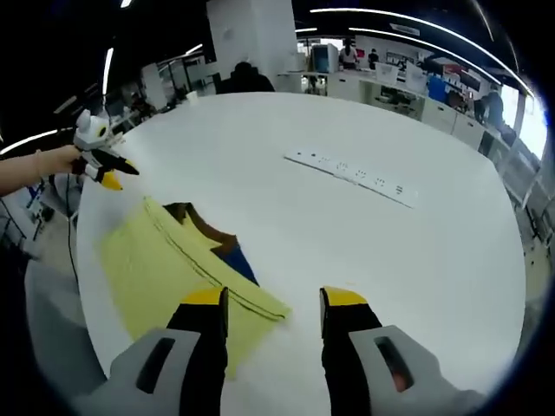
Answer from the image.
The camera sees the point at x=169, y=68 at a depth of 380 centimetres.
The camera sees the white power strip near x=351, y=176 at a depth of 33 centimetres.
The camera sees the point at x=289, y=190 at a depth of 33 centimetres.
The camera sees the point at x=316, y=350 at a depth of 15 centimetres.
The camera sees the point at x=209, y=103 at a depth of 101 centimetres.
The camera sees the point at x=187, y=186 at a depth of 38 centimetres.
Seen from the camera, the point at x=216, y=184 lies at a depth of 37 centimetres.
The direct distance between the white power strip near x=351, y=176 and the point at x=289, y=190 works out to 13 centimetres.
